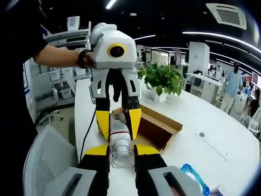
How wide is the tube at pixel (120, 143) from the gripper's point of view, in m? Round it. Roughly 0.03 m.
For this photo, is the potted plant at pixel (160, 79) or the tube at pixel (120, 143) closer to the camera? The tube.
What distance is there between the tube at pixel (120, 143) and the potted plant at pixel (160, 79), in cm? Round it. Roughly 62 cm.
